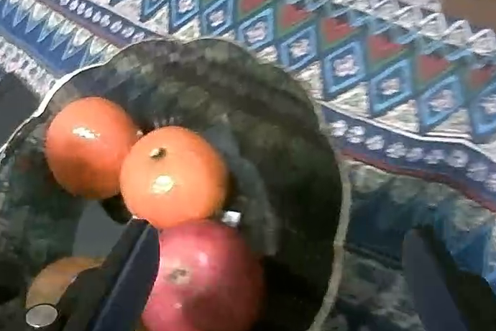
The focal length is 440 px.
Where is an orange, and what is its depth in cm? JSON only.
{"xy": [175, 180], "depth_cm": 23.4}
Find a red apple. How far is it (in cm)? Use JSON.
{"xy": [207, 297], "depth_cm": 19.3}
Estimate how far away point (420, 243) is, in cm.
10.2
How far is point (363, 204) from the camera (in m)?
0.246
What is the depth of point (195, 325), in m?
0.191
